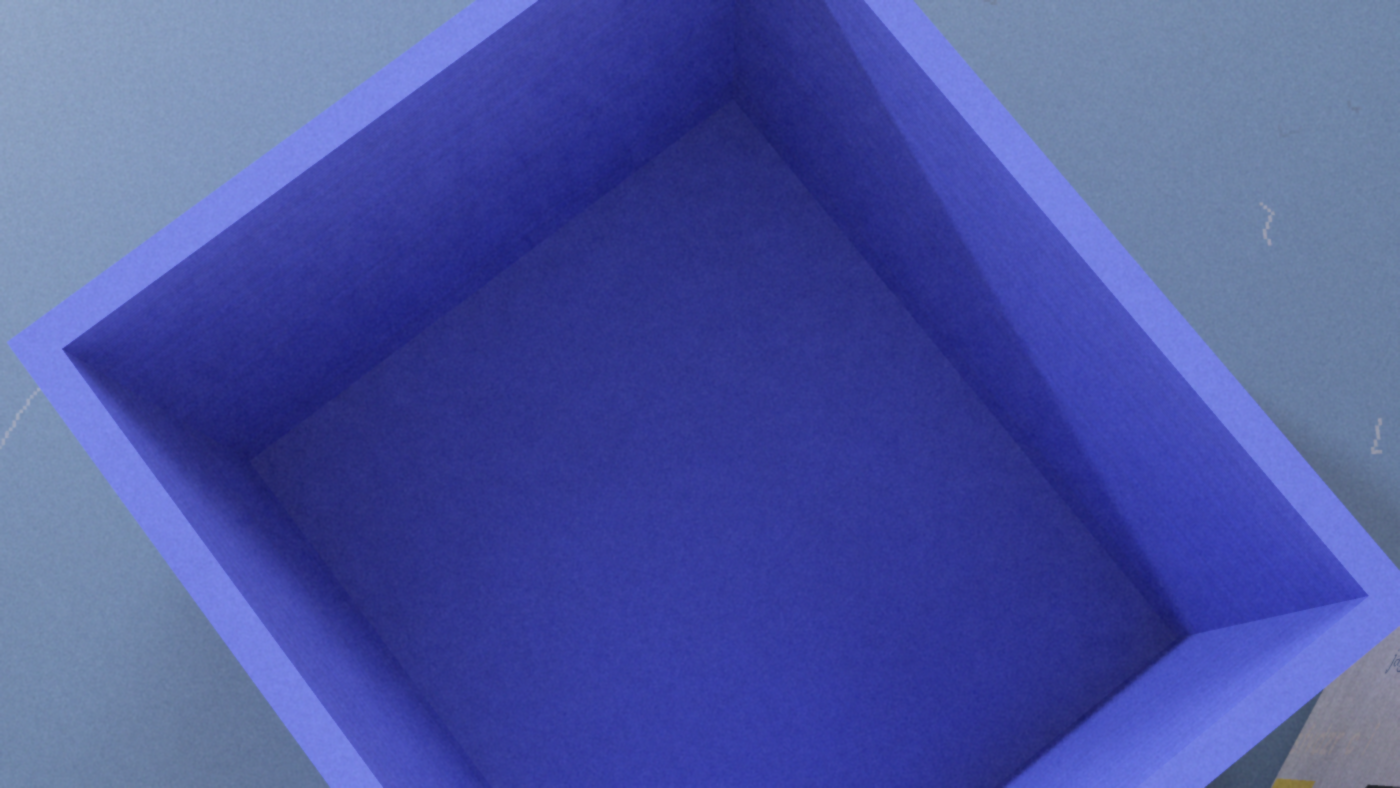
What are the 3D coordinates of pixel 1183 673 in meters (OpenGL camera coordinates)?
(0.061, -0.036, -0.235)

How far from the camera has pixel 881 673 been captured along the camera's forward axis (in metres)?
0.27

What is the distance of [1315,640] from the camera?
0.19m

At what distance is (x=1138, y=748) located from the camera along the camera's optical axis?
20.9 centimetres

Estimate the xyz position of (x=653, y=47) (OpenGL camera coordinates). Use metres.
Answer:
(-0.006, 0.045, -0.243)

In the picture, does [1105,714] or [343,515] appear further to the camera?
[343,515]

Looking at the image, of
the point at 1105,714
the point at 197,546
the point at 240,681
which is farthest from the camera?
the point at 240,681

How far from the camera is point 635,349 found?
0.28 meters

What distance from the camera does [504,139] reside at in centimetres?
23.4

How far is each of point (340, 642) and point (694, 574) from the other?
0.06 m

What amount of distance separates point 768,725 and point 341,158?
11.0 cm

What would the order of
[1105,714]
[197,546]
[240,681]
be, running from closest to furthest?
[197,546]
[1105,714]
[240,681]

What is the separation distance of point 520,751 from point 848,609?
2.05 inches

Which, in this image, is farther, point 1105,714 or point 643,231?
point 643,231

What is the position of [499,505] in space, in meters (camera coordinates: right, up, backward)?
(-0.030, -0.017, -0.276)

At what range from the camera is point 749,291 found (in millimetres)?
281

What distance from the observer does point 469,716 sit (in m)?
0.27

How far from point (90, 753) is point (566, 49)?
0.13 metres

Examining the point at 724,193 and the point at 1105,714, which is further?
the point at 724,193

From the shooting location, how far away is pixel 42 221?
0.943ft

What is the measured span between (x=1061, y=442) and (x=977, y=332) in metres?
0.02

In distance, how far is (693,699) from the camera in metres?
0.27
